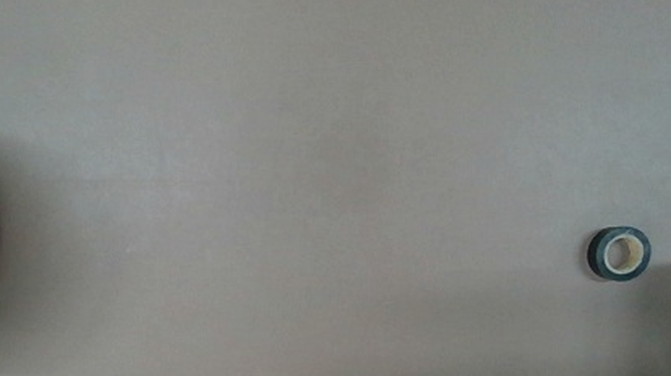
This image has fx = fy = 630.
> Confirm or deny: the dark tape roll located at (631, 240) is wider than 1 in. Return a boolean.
true
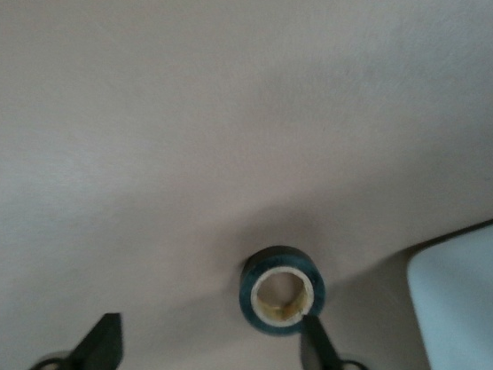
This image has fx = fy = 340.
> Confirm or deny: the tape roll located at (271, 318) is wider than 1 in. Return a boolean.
true
